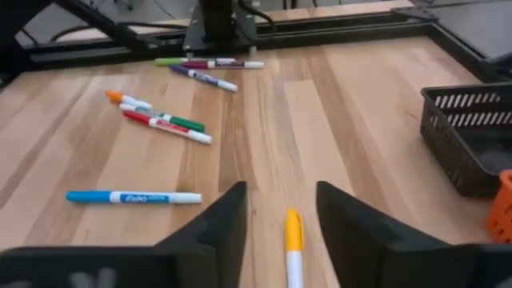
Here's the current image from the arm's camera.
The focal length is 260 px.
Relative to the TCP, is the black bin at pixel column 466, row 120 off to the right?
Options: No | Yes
Yes
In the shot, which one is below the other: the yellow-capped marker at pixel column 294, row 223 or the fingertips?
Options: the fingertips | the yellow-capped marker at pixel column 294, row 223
the yellow-capped marker at pixel column 294, row 223
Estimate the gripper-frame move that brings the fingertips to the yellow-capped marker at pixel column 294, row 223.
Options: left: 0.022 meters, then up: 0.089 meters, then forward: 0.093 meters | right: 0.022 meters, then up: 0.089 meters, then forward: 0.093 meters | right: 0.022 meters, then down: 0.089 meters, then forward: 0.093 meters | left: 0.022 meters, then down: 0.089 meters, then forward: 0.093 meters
right: 0.022 meters, then down: 0.089 meters, then forward: 0.093 meters
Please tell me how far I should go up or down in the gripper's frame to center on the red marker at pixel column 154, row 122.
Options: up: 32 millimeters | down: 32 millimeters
down: 32 millimeters
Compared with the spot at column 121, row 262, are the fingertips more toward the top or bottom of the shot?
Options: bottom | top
top
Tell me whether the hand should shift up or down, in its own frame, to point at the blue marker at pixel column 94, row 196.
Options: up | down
down
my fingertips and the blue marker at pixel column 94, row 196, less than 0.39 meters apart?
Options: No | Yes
Yes
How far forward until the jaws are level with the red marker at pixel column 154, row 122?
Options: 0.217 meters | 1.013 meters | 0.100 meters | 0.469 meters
0.217 meters
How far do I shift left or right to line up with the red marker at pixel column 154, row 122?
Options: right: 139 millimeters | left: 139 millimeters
left: 139 millimeters
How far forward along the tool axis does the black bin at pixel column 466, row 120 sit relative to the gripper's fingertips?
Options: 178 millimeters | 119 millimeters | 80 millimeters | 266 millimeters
178 millimeters
